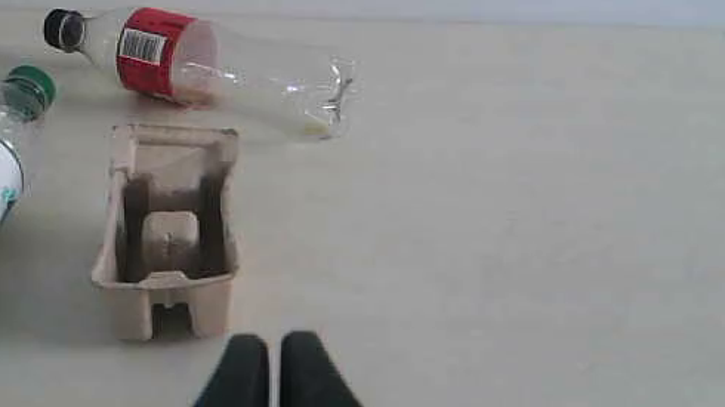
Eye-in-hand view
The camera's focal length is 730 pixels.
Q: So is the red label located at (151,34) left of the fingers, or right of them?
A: left
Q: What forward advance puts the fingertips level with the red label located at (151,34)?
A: approximately 16.2 in
